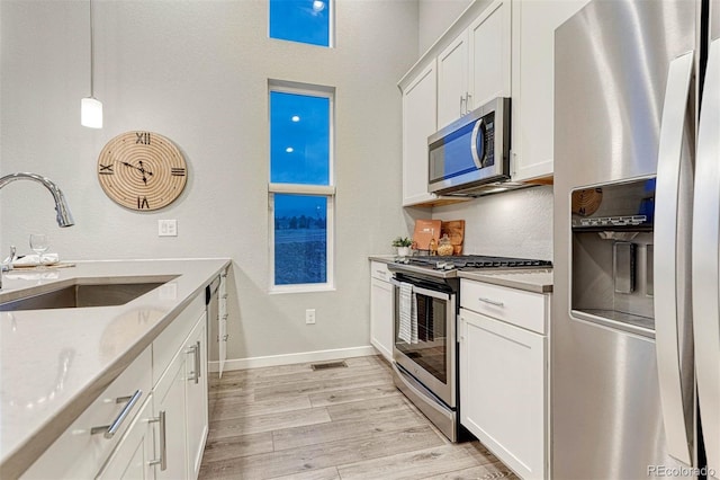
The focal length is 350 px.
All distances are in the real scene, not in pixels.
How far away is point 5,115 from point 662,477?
392cm

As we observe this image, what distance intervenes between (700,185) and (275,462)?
1.93 metres

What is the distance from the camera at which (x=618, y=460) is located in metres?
1.02

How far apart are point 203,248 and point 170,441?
1984mm

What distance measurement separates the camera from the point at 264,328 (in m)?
2.98

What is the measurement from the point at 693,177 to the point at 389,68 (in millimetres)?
2911

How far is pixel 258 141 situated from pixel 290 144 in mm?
316

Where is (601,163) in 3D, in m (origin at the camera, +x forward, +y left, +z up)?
(1.08, -0.73, 0.23)

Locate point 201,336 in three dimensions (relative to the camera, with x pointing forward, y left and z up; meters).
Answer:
(1.60, 0.71, -0.43)

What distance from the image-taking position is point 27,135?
2.53 metres

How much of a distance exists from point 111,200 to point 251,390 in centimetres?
175

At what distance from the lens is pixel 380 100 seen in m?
3.27

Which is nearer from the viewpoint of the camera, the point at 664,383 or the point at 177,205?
the point at 664,383

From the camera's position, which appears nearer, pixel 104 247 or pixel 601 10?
pixel 601 10

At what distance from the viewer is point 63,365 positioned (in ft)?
1.73

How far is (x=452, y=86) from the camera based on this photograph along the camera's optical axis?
8.05 ft

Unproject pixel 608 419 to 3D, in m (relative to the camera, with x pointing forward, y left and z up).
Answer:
(1.05, -0.74, -0.53)

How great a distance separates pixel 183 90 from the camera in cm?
279

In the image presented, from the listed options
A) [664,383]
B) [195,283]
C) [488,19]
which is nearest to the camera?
[664,383]

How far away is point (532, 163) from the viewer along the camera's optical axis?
5.77 ft

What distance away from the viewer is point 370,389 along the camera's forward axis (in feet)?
8.32

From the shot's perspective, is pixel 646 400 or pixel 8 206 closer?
pixel 646 400

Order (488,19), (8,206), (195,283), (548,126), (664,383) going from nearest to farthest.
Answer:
(664,383)
(195,283)
(548,126)
(488,19)
(8,206)
